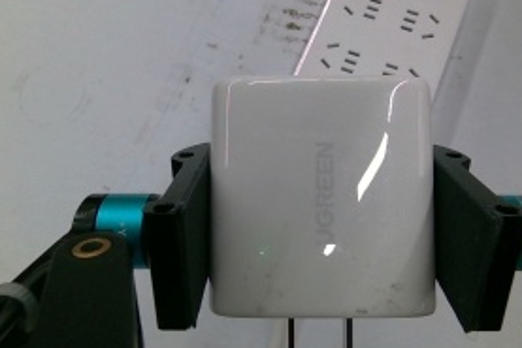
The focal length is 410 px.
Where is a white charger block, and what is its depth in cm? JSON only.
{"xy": [325, 209], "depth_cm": 9.1}
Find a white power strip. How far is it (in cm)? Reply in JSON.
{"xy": [389, 23], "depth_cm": 26.5}
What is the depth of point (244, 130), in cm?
9.4
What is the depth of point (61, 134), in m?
0.289
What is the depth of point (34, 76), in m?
0.303
